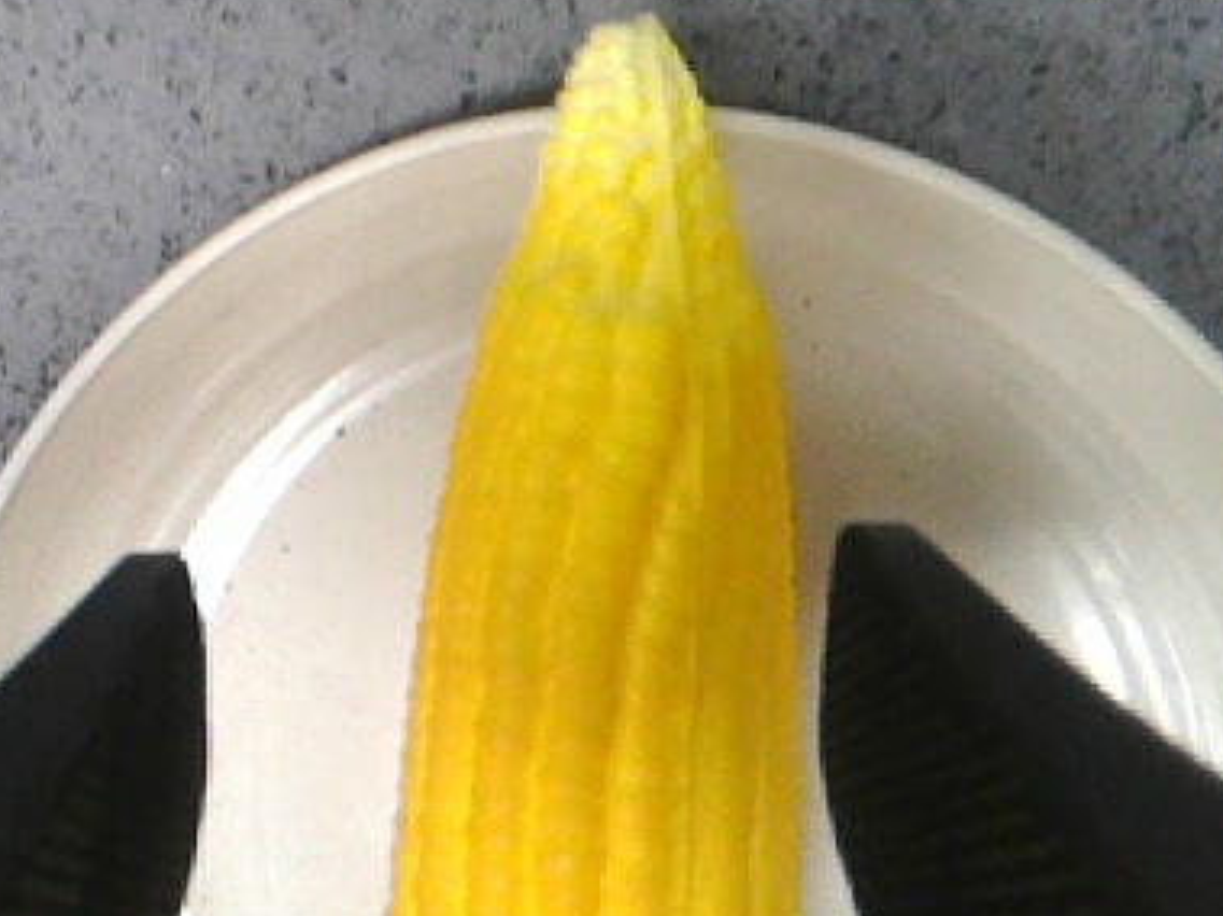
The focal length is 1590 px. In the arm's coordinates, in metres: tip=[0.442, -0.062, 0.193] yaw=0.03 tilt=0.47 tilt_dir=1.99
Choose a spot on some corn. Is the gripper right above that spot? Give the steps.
Corn: at (595, 878)
Going straight down, the gripper lands at: (591, 556)
Offset right in the image ≈ 0.002 m
Offset up in the image ≈ -0.031 m
Image right, in the arm's axes = (cos(yaw), sin(yaw)) = (cos(0.03), sin(0.03)) = (1.000, 0.030)
Image up, in the arm's axes = (-sin(yaw), cos(yaw)) = (-0.030, 1.000)
Move = offset right * image right + offset up * image up = 0.002 * (1.000, 0.030) + (-0.031) * (-0.030, 1.000) = (0.003, -0.031) m
New position = tip + move = (0.442, -0.062) + (0.003, -0.031) = (0.445, -0.093) m
Distance to move = sqrt(0.003^2 + (-0.031)^2) = 0.031 m
Lined up (within 0.02 m)? 0.031 >= 0.02, so no
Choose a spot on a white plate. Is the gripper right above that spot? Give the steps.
White plate: at (995, 395)
Going straight down, the gripper lands at: (591, 556)
Offset right in the image ≈ 0.047 m
Offset up in the image ≈ 0.016 m
Image right, in the arm's axes = (cos(yaw), sin(yaw)) = (cos(0.03), sin(0.03)) = (1.000, 0.030)
Image up, in the arm's axes = (-sin(yaw), cos(yaw)) = (-0.030, 1.000)
Move = offset right * image right + offset up * image up = 0.047 * (1.000, 0.030) + 0.016 * (-0.030, 1.000) = (0.047, 0.017) m
New position = tip + move = (0.442, -0.062) + (0.047, 0.017) = (0.489, -0.045) m
Distance to move = sqrt(0.047^2 + 0.017^2) = 0.050 m
Lined up (within 0.02 m)? 0.050 >= 0.02, so no
